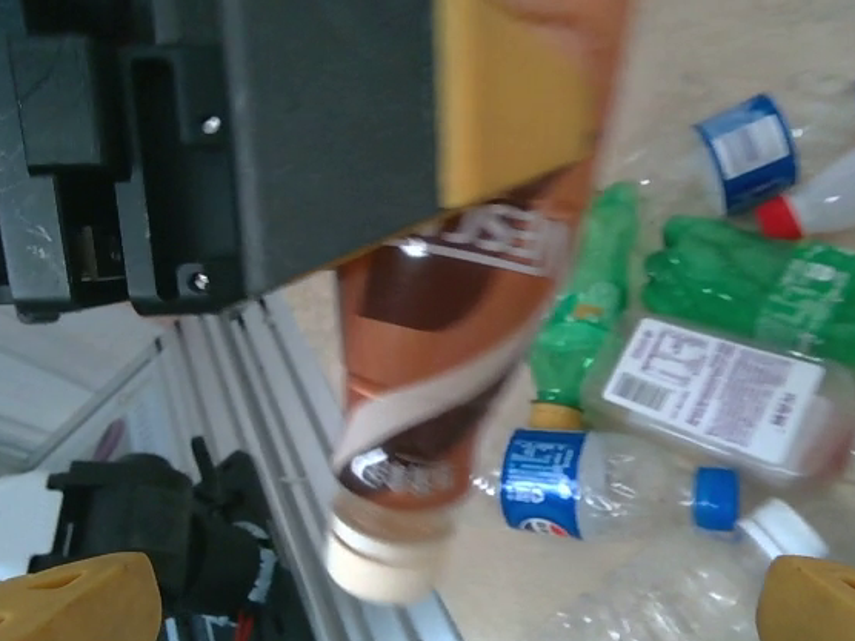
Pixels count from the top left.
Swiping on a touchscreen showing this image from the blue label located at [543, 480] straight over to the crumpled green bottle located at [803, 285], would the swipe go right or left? Right
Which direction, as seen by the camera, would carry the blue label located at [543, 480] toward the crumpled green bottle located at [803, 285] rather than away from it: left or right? Right
